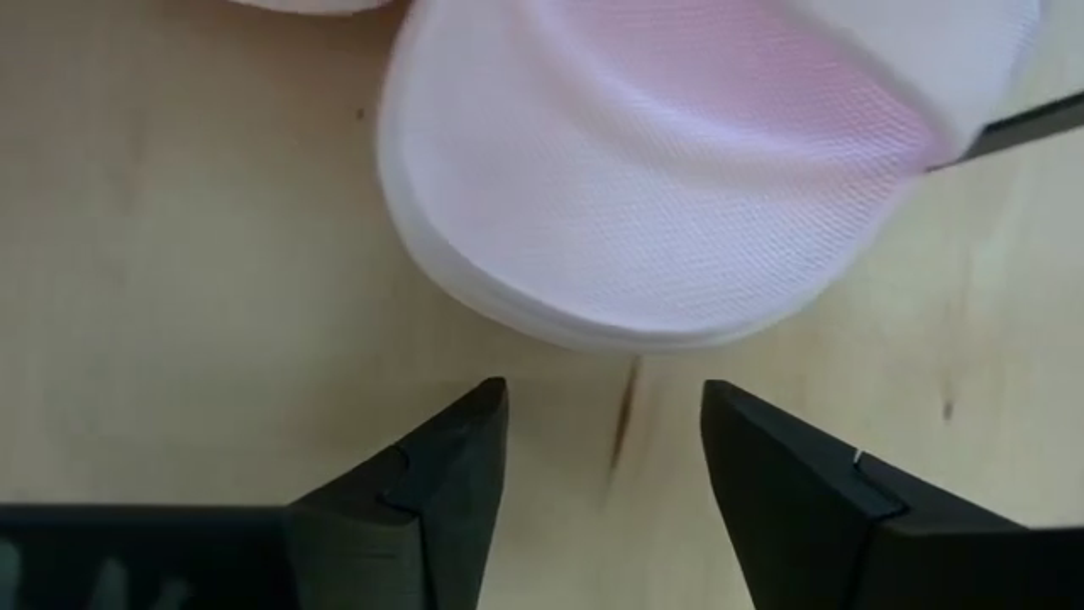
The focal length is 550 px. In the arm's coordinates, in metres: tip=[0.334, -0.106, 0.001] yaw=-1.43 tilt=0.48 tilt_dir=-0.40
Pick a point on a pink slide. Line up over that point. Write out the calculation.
Pink slide: pixel (678, 153)
Spot straight below the gripper: (589, 403)
Gap right in the picture: about 0.003 m
Gap up in the picture: about 0.041 m
Picture right, in the arm's axes = (cos(yaw), sin(yaw)) = (cos(-1.43), sin(-1.43)) = (0.140, -0.990)
Picture up, in the arm's axes = (-sin(yaw), cos(yaw)) = (0.990, 0.140)
Move = gap right * picture right + gap up * picture up = 0.003 * (0.140, -0.990) + 0.041 * (0.990, 0.140) = (0.041, 0.003) m
Goal = tip + move = (0.334, -0.106) + (0.041, 0.003) = (0.375, -0.103) m
Length of the move = sqrt(0.041^2 + 0.003^2) = 0.041 m
Lined up to begin with (within 0.02 m)? 0.041 >= 0.02, so no
